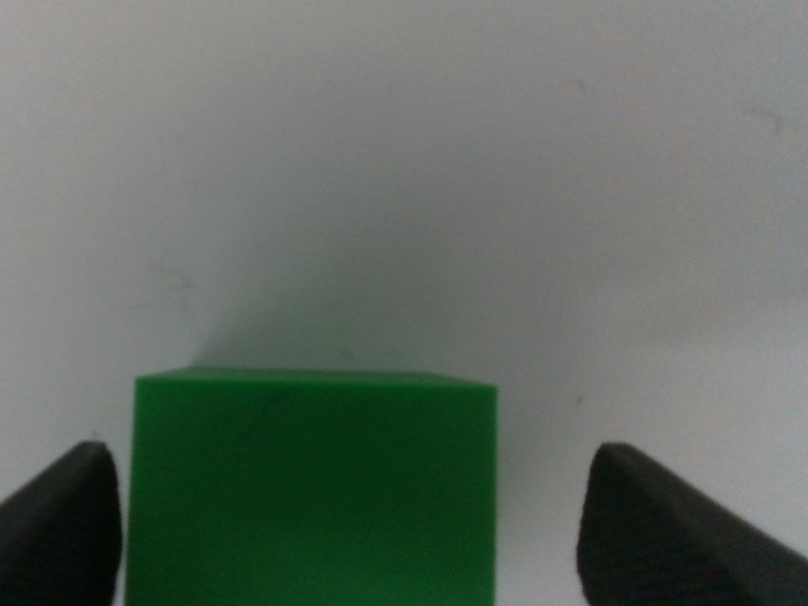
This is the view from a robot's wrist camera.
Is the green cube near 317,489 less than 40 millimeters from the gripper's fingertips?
Yes.
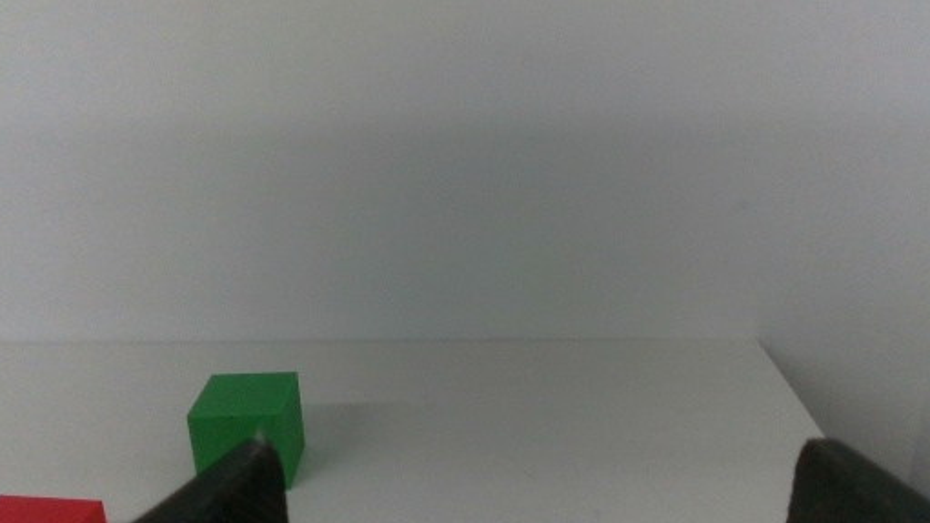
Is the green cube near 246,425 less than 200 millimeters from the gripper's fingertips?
No.
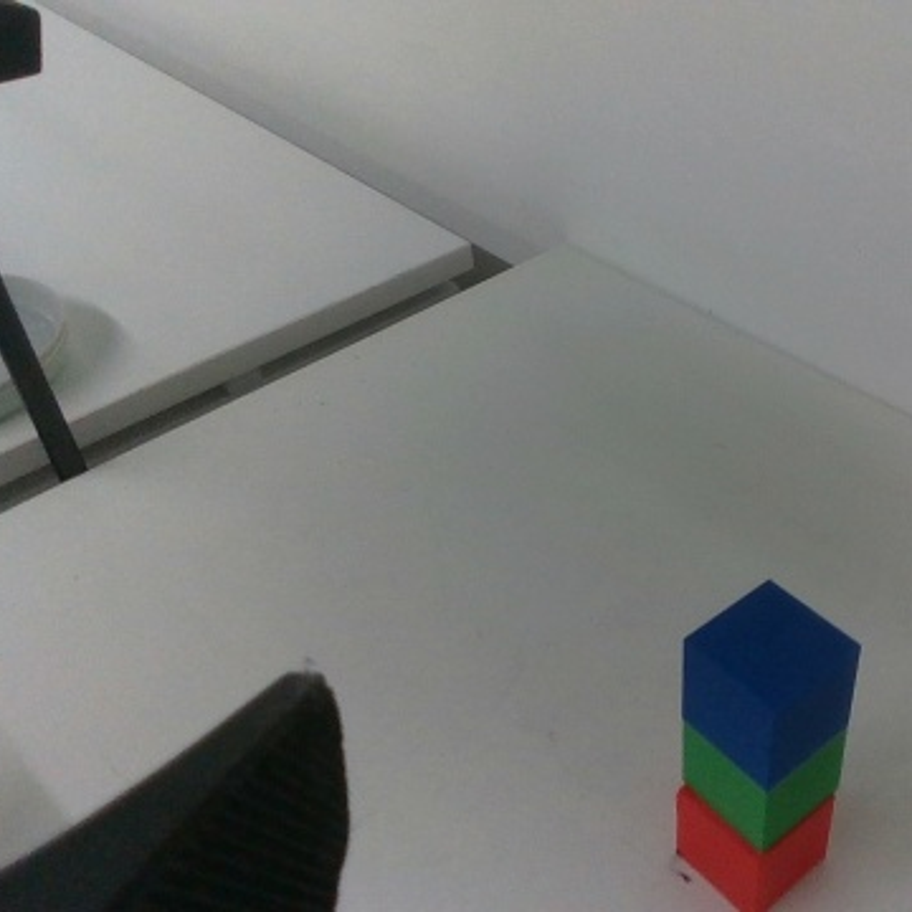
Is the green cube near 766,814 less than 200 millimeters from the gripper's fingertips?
No.
